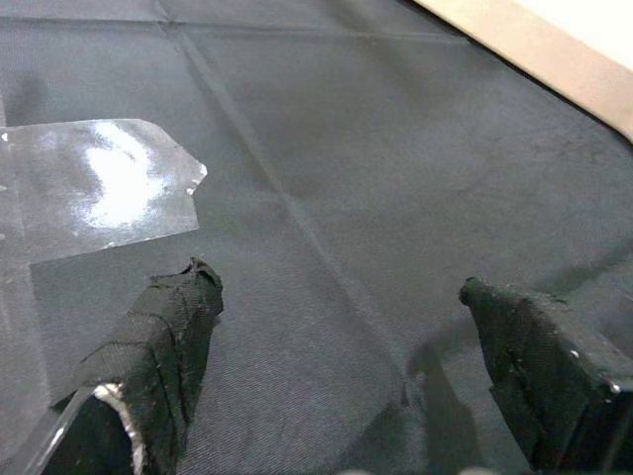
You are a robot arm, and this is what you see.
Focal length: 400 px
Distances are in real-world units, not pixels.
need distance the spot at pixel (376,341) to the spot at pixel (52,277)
97 millimetres
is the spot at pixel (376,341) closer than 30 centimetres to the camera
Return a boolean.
True
